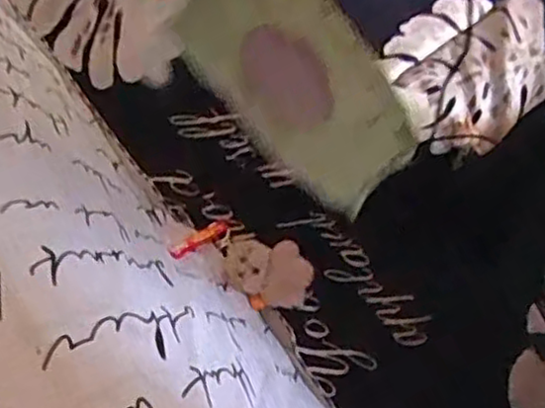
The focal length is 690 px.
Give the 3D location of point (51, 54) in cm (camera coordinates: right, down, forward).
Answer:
(-33.3, -22.4, 106.8)

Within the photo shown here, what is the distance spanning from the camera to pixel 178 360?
55.8 centimetres

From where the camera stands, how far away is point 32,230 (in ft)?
1.897

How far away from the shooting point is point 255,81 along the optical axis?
63.1cm

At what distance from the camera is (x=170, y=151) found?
1.070 meters

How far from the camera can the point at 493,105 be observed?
1023 mm

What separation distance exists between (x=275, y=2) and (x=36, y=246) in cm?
28.2

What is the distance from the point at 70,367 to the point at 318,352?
404 millimetres

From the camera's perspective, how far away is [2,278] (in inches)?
20.75

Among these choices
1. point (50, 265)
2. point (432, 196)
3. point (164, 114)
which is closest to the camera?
point (50, 265)

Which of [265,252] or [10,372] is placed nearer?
[10,372]

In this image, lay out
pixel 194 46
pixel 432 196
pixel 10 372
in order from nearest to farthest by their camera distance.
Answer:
pixel 10 372
pixel 194 46
pixel 432 196

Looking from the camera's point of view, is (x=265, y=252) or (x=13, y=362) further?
(x=265, y=252)

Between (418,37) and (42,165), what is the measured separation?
24.09 inches

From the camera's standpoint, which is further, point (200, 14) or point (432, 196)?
point (432, 196)

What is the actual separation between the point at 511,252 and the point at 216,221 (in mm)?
385

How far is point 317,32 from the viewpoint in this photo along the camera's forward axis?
1.966ft

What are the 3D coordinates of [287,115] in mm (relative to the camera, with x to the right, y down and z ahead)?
(13, -81, 639)

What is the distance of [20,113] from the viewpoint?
75.6 centimetres

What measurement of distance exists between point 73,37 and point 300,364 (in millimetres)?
610

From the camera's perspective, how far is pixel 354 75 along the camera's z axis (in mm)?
607

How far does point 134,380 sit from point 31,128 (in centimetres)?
35.2

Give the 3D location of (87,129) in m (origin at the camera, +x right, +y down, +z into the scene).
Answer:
(-0.255, -0.101, 0.968)
